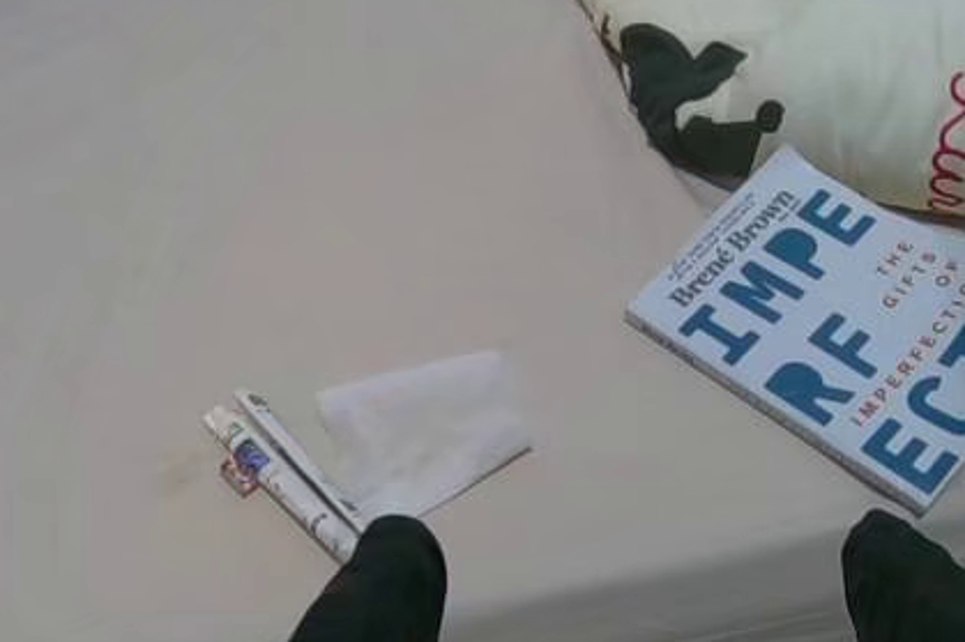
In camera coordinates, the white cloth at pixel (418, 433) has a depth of 0.473 meters.
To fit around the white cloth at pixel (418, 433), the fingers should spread 0.092 meters.
